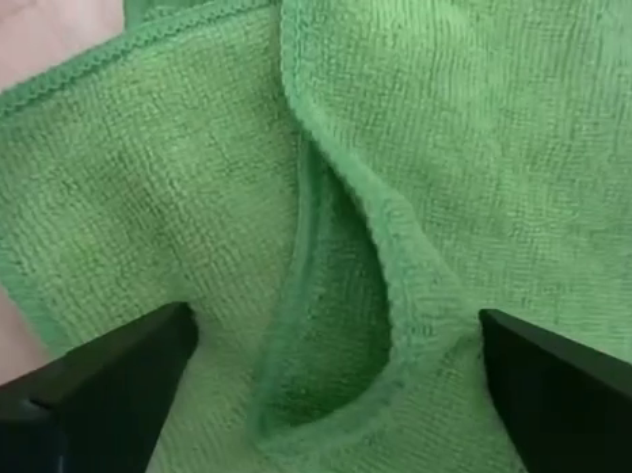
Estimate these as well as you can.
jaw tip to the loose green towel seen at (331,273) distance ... 1.4 centimetres
